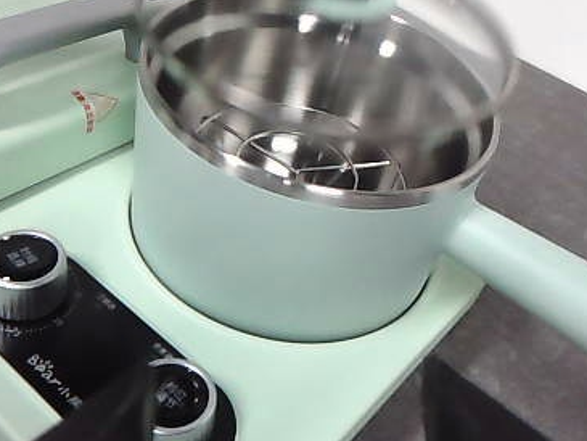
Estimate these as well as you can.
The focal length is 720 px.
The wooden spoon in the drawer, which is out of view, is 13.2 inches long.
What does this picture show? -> It shows a pale green pot with a wire rack inside, sitting on a mint green cooking appliance with a clear lid above it.
Which one is more distant from the lens: pixel (251, 247) or pixel (77, 121)? Return JSON. -> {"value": "pixel (77, 121)"}
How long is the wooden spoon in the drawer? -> 13.2 inches
Which of these two is further from the camera: pixel (92, 127), pixel (251, 440)? Return JSON. -> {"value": "pixel (92, 127)"}
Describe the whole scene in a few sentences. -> A pale green pot with a shiny metal interior sits on a mint green appliance, with a wire rack inside it and a clear lid held over the top. Two silver and black knobs are on a black control panel at the lower left. A dark grey surface is visible on the right.
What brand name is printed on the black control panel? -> Bear
